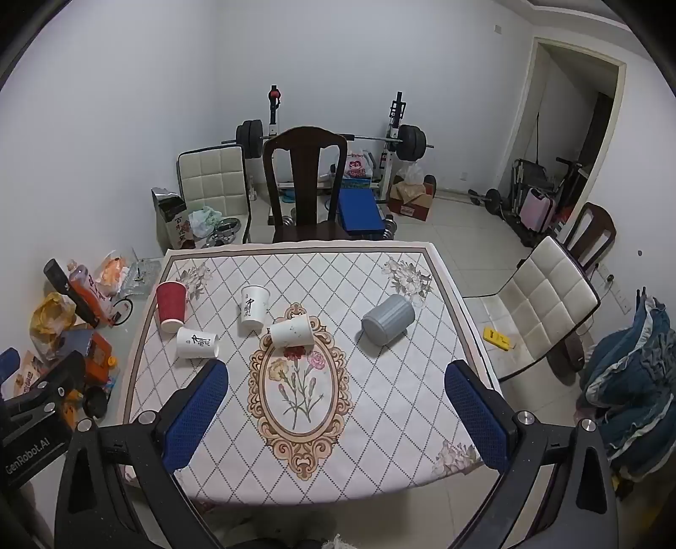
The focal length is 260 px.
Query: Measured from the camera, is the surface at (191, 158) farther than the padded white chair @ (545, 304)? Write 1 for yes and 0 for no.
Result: 1
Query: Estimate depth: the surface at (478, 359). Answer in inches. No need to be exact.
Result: 22
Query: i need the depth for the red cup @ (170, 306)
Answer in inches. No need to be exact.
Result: 21
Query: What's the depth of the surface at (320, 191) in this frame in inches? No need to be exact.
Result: 89
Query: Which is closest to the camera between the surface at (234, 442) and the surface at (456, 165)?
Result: surface at (234, 442)
